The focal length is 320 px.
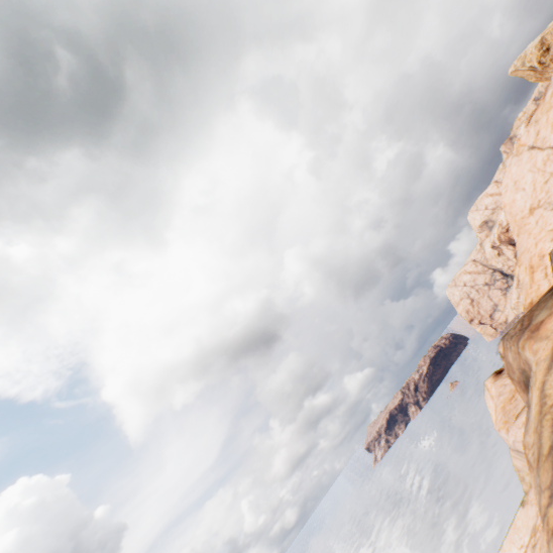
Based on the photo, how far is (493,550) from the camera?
48.6 metres

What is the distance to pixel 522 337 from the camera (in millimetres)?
11507

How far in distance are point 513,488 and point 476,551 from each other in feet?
39.0

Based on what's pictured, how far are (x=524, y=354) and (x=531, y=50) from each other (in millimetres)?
95657

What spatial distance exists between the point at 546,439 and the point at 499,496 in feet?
226

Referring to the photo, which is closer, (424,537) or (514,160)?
(514,160)

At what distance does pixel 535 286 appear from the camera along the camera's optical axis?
57.7 feet

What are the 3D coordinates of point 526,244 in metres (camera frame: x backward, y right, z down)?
(-18.70, 14.49, -1.81)

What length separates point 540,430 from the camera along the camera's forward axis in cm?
830

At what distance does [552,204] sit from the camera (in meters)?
17.4

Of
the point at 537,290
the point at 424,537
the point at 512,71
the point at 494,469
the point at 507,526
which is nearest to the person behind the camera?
the point at 537,290

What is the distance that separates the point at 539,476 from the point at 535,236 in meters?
15.0

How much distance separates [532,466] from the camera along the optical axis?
8376 millimetres

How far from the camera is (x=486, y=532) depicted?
175 ft

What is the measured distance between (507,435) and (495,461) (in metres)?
61.5

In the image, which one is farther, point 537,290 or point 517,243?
point 517,243

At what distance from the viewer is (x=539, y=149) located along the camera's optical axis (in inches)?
730

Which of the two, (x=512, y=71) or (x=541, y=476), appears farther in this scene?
(x=512, y=71)

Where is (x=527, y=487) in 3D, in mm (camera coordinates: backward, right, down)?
(-14927, 11739, 9935)

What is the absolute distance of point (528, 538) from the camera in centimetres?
1344

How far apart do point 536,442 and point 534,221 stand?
14825 millimetres

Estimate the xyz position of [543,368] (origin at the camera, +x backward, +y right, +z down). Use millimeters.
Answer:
(-9303, 7748, 2700)

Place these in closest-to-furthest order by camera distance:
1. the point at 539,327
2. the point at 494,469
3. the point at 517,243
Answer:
the point at 539,327 < the point at 517,243 < the point at 494,469
